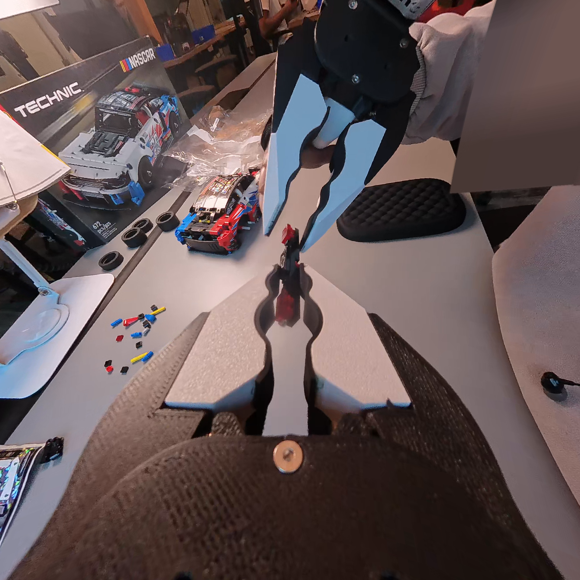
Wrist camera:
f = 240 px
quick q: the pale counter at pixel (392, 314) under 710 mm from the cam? Yes
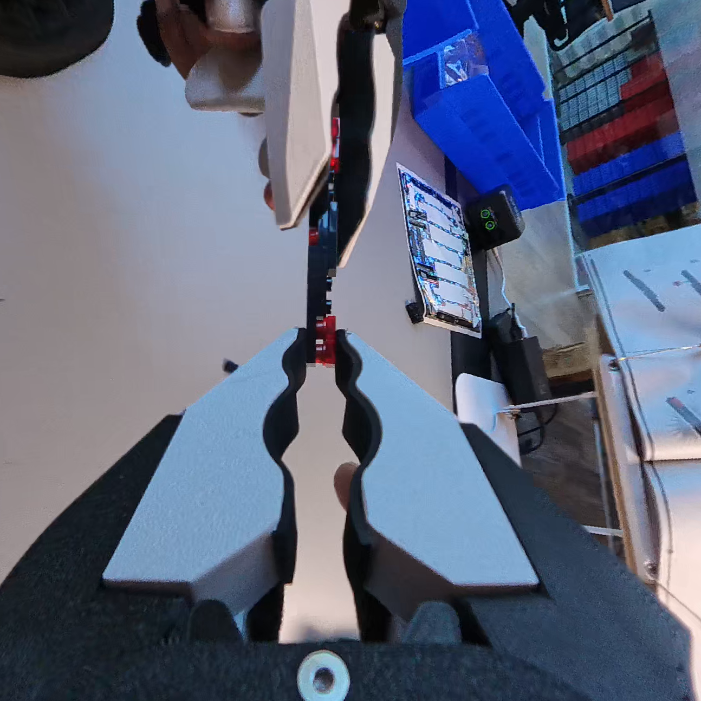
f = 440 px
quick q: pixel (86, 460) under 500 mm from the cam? Yes
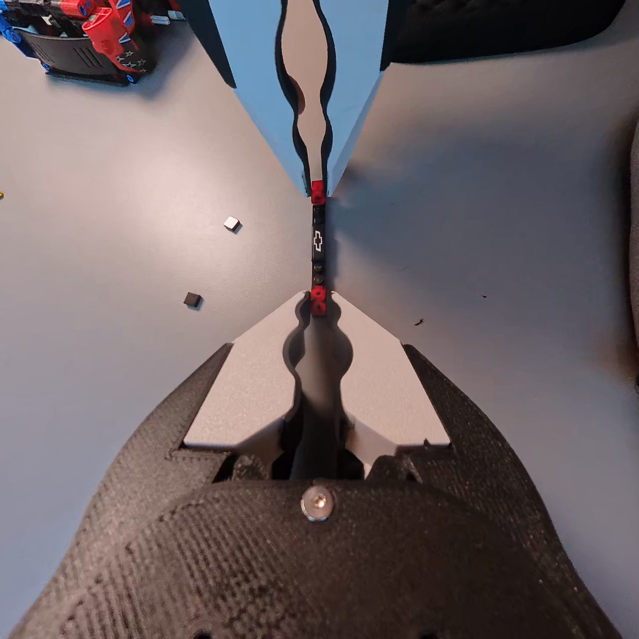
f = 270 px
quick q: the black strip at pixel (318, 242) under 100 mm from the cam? No
